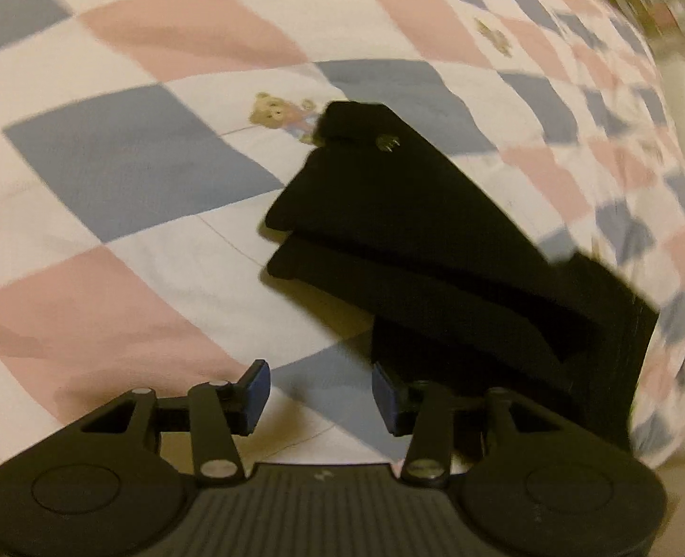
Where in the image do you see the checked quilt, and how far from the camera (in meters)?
(117,208), 0.196 meters

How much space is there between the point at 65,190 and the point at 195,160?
0.097 meters

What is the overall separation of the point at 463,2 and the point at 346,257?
450mm

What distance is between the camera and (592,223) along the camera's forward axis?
45.5 cm

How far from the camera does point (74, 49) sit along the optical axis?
0.587 ft

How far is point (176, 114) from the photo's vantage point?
22.0cm

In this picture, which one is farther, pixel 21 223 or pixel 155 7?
pixel 155 7

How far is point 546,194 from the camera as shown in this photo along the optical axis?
1.316ft

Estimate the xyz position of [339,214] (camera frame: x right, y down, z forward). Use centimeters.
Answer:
(-0.2, -4.2, 23.2)

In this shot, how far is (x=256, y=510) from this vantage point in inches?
1.95

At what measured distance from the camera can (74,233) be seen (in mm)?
181

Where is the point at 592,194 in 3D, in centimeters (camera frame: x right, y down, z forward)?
(42.8, -14.3, 47.9)

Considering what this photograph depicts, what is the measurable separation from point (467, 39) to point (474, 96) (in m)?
0.095

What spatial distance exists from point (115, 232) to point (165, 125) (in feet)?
0.281

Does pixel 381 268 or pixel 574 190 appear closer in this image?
pixel 381 268

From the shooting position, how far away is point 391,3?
31.3cm

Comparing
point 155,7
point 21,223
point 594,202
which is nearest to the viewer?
point 21,223

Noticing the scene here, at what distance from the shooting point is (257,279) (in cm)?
23.5
